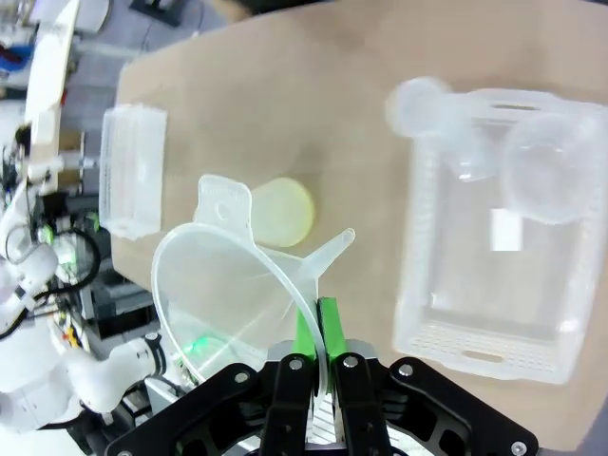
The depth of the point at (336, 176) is 48.0 cm.
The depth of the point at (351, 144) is 46.1 cm.
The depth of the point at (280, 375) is 9.6 cm.
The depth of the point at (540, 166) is 32.7 cm.
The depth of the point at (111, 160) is 77.3 cm.
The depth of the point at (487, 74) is 34.5 cm.
